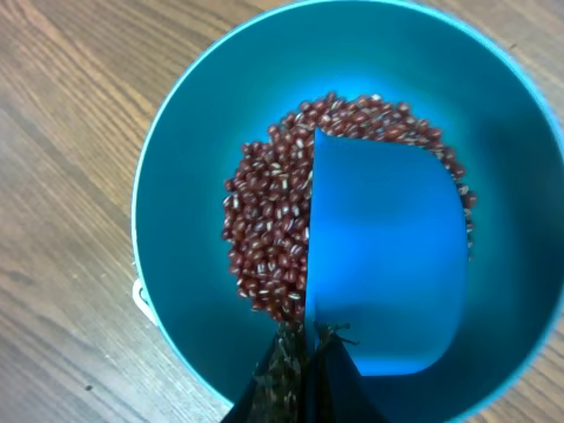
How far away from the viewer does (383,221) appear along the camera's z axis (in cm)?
10.3

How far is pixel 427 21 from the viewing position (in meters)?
0.132

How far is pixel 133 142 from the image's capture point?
0.285 metres

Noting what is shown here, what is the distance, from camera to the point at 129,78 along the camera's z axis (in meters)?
0.285

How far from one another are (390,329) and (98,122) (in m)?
0.270

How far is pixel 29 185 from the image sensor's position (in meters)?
0.311

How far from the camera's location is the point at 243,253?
0.663 ft

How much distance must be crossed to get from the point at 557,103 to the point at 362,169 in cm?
17.4

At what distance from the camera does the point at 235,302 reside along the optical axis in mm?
198

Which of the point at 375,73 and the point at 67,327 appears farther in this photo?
the point at 67,327

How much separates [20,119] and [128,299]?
165mm

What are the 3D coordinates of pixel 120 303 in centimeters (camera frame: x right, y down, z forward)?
(-11.7, 6.8, 29.0)

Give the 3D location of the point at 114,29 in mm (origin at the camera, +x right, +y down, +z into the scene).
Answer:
(-122, -133, 288)

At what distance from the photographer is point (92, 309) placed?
0.297m

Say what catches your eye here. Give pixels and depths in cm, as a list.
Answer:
- blue scoop (390, 259): 10.0 cm

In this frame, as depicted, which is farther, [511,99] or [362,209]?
[511,99]

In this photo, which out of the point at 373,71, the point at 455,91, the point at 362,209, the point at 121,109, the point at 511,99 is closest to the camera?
the point at 362,209

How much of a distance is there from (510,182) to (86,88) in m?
0.291
